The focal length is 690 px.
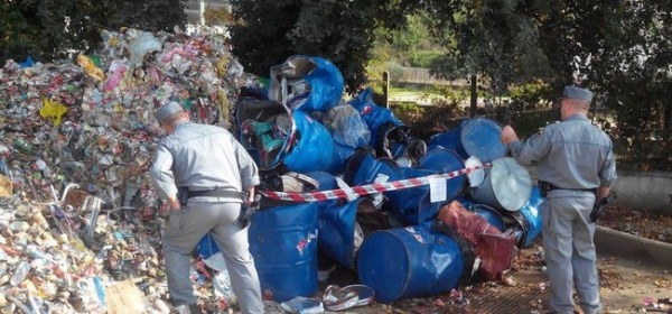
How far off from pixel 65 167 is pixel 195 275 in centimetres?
177

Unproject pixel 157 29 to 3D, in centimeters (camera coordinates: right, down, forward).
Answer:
(-217, -155, 843)

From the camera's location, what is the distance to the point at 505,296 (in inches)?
221

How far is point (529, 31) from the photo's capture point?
721cm

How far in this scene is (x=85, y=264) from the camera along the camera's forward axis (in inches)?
189

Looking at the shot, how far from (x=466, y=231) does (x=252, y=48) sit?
4895mm

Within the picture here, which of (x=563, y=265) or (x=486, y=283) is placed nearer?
(x=563, y=265)

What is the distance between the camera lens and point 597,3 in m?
7.86

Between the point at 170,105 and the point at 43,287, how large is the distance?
4.50 feet

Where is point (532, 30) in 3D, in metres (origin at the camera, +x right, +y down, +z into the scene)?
(2.06, -1.32, 7.26)

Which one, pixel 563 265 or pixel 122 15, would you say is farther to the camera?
pixel 122 15

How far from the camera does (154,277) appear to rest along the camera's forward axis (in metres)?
5.12

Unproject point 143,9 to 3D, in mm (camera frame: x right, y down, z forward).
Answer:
(-2272, -1742, 8203)

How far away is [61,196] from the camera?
5.63 meters

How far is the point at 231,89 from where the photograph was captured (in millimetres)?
7031

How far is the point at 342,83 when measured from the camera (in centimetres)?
688

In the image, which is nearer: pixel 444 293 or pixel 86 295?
pixel 86 295

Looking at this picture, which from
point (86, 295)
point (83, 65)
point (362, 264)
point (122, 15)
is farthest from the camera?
point (122, 15)

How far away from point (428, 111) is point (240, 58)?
126 inches

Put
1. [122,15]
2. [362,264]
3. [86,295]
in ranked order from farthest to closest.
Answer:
1. [122,15]
2. [362,264]
3. [86,295]

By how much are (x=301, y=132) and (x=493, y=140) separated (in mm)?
1958

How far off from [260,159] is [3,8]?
4949mm

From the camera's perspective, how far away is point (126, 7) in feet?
27.0
